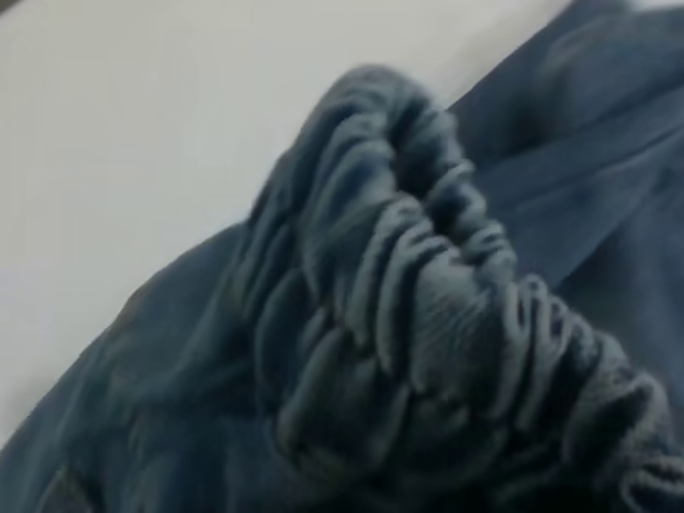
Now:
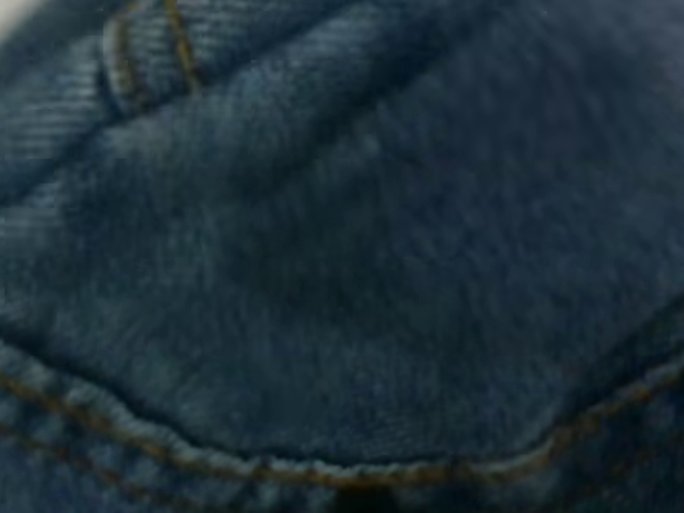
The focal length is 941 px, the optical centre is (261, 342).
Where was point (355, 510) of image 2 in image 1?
on the gripper
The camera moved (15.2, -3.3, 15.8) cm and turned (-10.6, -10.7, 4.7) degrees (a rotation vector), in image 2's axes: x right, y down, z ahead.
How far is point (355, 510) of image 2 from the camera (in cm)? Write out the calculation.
Same point in image 1: it moves with the camera, so can't triangulate
Depth by eye ~ 11.9 cm
